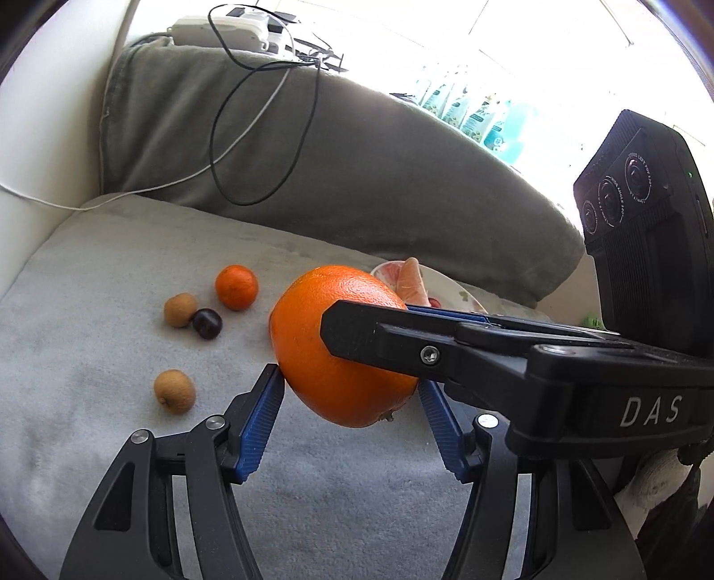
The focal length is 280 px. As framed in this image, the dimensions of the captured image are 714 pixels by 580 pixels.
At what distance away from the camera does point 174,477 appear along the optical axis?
0.107 meters

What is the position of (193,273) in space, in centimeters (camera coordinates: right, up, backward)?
(-14.3, 2.1, -21.7)

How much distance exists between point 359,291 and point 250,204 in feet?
0.861

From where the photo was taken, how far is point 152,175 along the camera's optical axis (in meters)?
0.249

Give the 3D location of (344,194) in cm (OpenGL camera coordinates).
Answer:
(-0.9, 12.4, -31.7)

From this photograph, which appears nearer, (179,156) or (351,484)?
(351,484)

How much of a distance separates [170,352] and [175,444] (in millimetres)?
126

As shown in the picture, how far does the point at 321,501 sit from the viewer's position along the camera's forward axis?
132 mm

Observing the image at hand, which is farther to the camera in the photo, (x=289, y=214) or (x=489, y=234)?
(x=489, y=234)

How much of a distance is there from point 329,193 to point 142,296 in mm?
233

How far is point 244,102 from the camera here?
21.9 centimetres

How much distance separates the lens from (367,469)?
0.160m

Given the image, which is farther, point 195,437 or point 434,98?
point 434,98

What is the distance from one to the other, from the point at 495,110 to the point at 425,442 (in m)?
0.785

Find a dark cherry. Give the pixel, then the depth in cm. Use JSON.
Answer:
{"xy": [206, 324], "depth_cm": 17.9}

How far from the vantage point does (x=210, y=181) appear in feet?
0.909

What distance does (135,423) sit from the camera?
116 millimetres

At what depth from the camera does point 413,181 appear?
0.311 m
